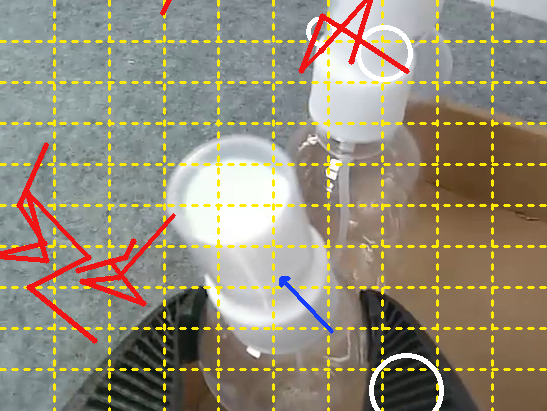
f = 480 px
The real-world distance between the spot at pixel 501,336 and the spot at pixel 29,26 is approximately 39.2 cm.
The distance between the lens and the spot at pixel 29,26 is 38.0 cm.
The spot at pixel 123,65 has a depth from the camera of 35.1 cm.
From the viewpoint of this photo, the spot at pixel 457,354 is 23.2 cm away.
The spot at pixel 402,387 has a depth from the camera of 9.0 cm.
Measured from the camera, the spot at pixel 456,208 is 27.3 cm away.
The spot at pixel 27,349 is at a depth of 23.9 cm.
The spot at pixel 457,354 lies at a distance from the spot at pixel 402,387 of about 16.2 cm.
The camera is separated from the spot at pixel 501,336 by 23.5 cm.
